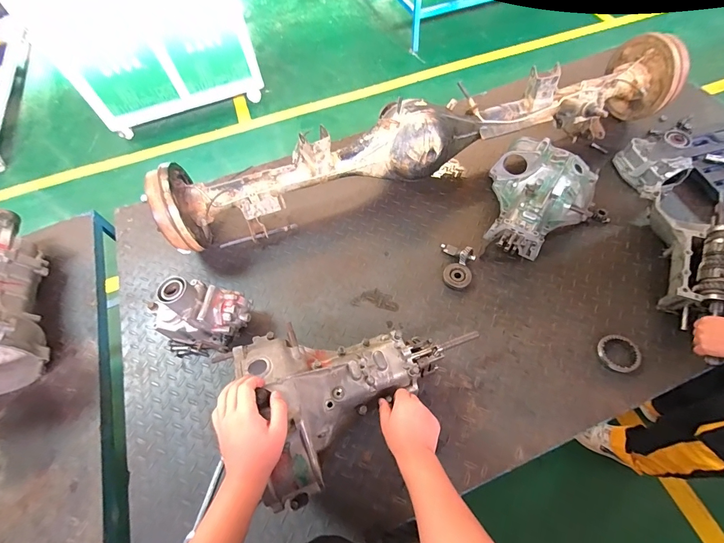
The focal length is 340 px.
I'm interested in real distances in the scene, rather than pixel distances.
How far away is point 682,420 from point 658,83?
0.999m

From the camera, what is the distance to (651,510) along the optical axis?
125.2 cm

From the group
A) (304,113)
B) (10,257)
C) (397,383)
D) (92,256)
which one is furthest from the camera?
(304,113)

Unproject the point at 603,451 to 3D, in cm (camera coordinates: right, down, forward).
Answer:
(92.4, 69.0, 131.2)

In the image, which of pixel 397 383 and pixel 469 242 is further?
pixel 469 242

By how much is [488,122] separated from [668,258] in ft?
1.958

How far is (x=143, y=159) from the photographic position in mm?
2359

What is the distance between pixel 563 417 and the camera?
2.398 ft

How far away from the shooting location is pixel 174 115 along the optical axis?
241.6cm

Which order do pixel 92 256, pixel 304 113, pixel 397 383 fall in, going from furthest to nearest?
pixel 304 113 > pixel 92 256 > pixel 397 383

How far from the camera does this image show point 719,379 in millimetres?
912

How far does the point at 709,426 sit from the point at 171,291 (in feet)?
4.491

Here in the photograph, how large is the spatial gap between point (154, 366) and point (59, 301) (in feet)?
1.310

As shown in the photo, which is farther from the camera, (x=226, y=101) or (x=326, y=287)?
(x=226, y=101)

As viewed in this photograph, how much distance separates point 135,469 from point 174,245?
0.526 meters

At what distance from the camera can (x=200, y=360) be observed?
86.2 centimetres

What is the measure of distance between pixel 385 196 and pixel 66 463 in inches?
41.29

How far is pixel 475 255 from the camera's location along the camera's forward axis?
3.156 ft

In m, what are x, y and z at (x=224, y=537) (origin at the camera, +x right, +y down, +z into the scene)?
(-0.155, 0.300, 0.386)

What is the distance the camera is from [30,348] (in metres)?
0.773

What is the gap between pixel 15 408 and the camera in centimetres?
83.0

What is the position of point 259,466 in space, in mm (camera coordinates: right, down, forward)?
(-133, 252, 444)
